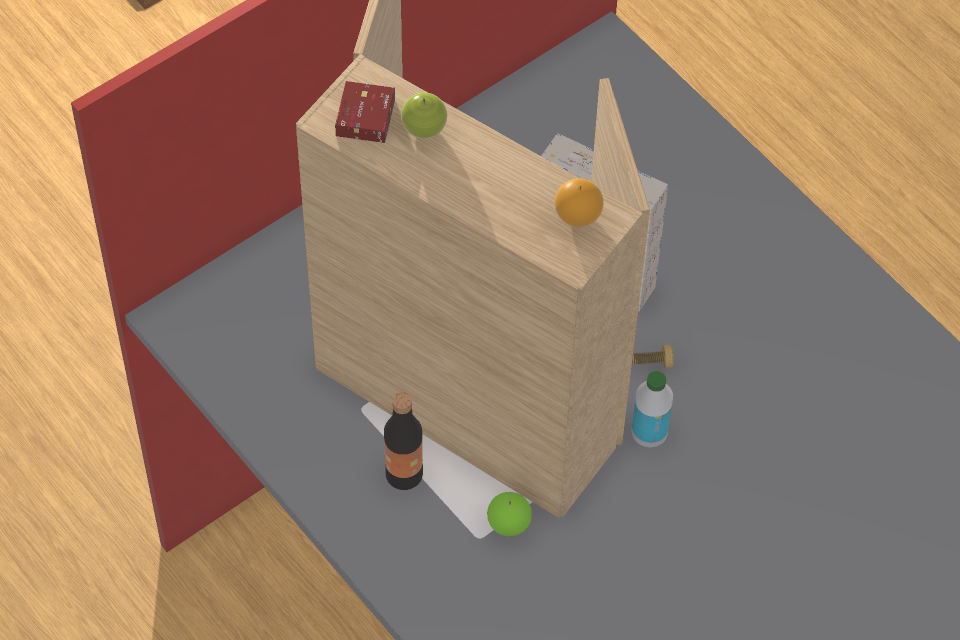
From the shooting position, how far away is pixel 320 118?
362.2 centimetres

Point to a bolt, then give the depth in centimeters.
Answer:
[656, 357], 416.4 centimeters

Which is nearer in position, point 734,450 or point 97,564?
point 734,450

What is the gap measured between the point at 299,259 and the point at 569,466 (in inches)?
26.56

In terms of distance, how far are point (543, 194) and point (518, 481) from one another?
2.088ft

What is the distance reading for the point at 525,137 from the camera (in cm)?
443.4

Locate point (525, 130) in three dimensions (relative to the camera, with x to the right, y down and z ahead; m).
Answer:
(0.080, -0.333, 4.442)

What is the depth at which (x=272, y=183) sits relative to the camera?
13.911 ft

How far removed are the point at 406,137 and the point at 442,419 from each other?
593 mm

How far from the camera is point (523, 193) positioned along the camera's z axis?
355.5 centimetres

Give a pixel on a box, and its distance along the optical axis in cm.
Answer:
(365, 112), 359.3 cm

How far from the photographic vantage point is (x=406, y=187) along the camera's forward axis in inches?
140.08

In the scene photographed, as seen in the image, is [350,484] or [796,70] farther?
[796,70]

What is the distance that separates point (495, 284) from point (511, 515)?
1.669ft

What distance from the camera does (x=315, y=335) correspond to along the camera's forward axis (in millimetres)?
4080

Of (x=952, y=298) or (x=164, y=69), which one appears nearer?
(x=164, y=69)

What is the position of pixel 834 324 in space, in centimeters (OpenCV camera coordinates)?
(59.3, 0.8, 423.2)

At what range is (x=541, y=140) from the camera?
443.1cm

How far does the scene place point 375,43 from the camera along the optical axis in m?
3.78
